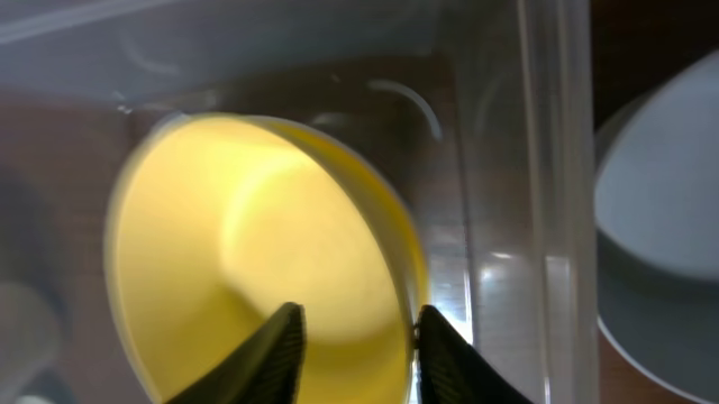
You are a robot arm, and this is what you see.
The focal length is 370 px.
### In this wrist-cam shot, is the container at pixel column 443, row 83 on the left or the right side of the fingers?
right

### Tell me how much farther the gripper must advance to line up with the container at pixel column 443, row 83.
0.087 m

